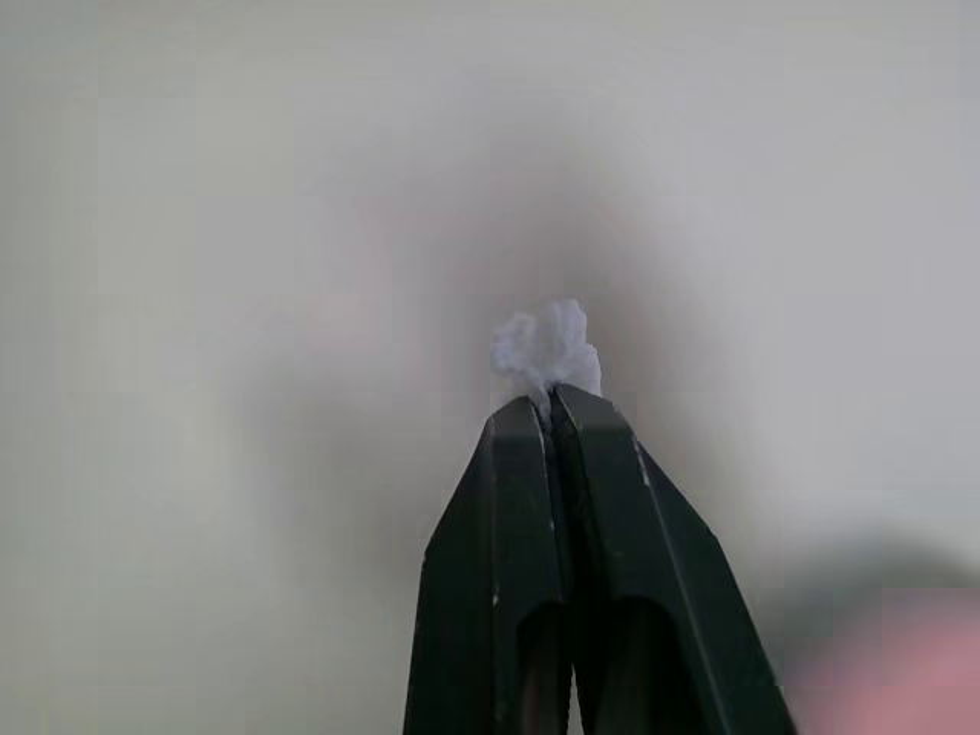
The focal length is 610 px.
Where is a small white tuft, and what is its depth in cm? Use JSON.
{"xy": [547, 346], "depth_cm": 9.9}
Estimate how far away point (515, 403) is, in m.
0.092
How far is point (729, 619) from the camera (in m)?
0.058
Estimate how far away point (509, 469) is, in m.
0.070
